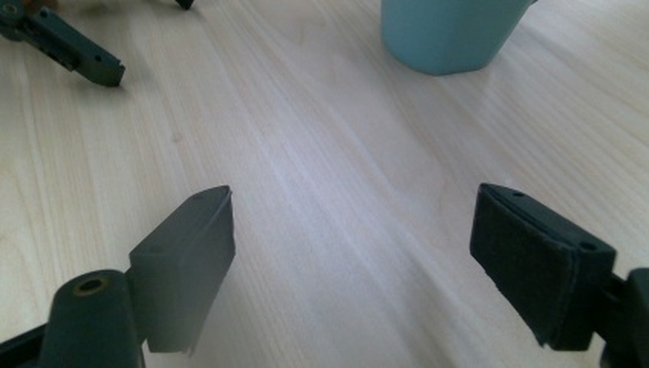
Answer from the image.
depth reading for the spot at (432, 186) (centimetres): 15.3
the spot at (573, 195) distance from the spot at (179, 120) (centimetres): 19.5
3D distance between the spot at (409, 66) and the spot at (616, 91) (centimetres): 11.3
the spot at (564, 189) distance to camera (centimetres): 15.1
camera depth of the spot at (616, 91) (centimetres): 18.2
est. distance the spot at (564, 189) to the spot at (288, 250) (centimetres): 12.8
